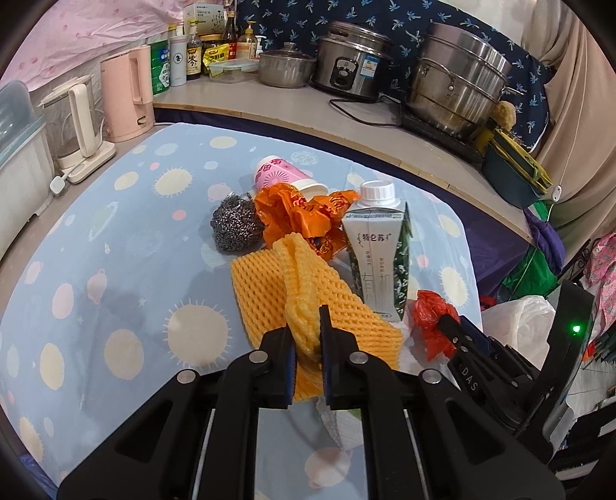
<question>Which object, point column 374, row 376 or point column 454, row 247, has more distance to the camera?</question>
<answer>Point column 454, row 247</answer>
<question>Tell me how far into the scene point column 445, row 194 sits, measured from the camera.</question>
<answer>434 millimeters</answer>
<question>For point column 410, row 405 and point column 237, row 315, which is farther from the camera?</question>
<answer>Point column 237, row 315</answer>
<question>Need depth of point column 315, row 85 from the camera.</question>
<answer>657 millimeters</answer>
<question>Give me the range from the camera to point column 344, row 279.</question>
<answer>263 millimeters</answer>
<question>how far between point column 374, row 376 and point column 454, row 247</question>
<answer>357 millimeters</answer>
